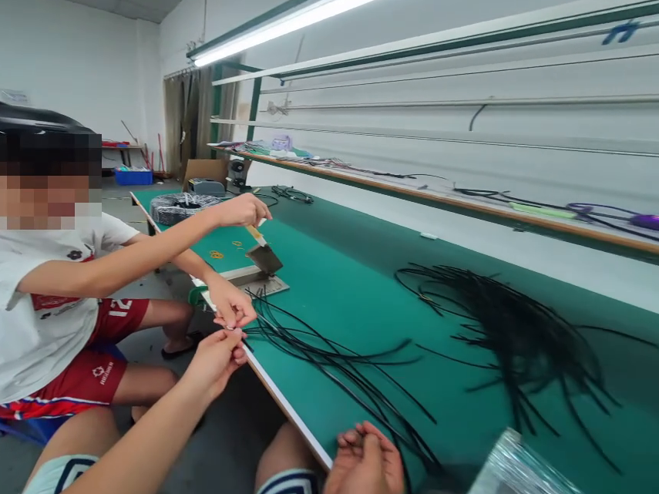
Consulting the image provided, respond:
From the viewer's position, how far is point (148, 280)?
4.981 ft

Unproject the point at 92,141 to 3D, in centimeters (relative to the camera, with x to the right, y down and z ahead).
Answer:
(-45.1, -28.1, 33.1)

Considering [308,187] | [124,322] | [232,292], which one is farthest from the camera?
[308,187]

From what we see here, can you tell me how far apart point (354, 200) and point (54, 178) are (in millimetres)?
1785

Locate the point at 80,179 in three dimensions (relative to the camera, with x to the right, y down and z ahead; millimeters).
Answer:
(-460, -172, 320)

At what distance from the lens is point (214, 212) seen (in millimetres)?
412

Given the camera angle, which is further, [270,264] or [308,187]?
[308,187]

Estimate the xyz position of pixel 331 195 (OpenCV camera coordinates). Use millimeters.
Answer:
(10, -527, 1946)

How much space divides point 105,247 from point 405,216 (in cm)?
171.7

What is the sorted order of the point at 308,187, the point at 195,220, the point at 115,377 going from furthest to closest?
1. the point at 308,187
2. the point at 115,377
3. the point at 195,220

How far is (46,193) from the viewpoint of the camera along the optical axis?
277 mm

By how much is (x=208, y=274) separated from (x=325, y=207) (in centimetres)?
128.1

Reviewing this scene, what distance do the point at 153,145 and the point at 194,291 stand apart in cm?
525.5

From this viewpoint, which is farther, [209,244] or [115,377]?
[209,244]

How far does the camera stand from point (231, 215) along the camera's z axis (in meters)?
0.411

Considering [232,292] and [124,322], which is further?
[124,322]

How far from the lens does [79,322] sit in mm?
536

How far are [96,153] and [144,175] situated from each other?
190.54 inches

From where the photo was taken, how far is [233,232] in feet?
2.869

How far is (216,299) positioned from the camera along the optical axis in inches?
17.50

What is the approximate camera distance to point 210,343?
14.36 inches

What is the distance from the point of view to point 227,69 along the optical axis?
1.944 m

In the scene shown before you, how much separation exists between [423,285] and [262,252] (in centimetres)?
62.5
